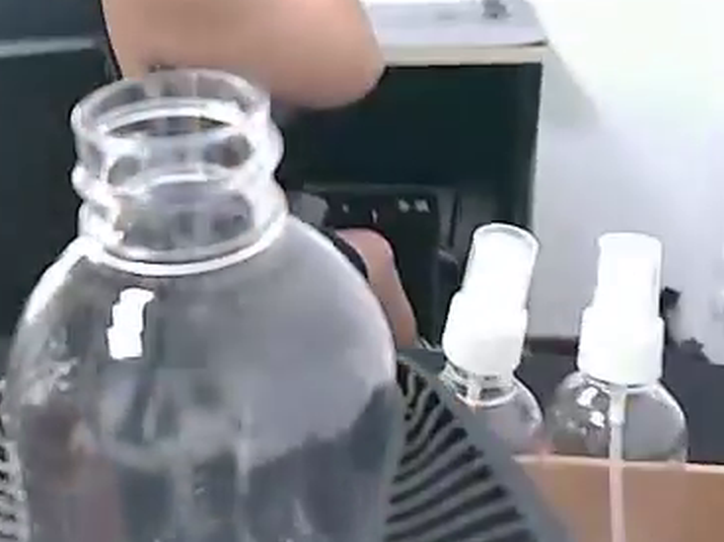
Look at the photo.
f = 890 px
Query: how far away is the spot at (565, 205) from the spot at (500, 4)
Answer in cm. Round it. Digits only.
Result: 43
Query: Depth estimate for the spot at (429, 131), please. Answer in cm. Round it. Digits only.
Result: 179
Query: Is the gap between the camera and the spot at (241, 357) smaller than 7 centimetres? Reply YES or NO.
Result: NO
